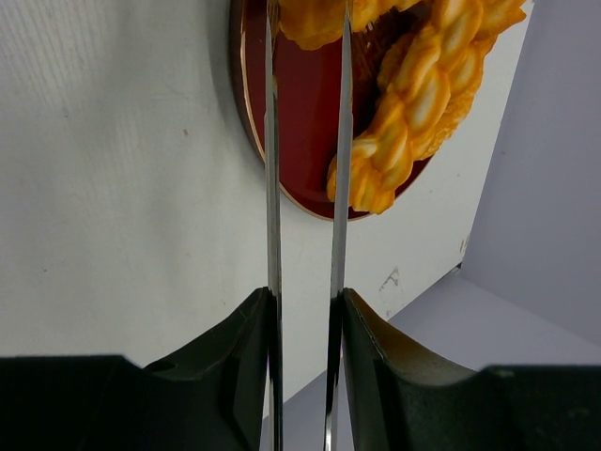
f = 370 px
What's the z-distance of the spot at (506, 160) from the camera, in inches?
25.2 inches.
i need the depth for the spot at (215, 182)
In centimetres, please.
26.4 centimetres.
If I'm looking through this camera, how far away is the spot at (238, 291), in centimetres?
32.5 centimetres.
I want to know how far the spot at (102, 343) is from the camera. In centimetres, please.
25.1 centimetres.
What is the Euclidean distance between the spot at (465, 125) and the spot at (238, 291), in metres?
0.390 metres.
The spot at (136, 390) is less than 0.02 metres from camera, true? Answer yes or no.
No.
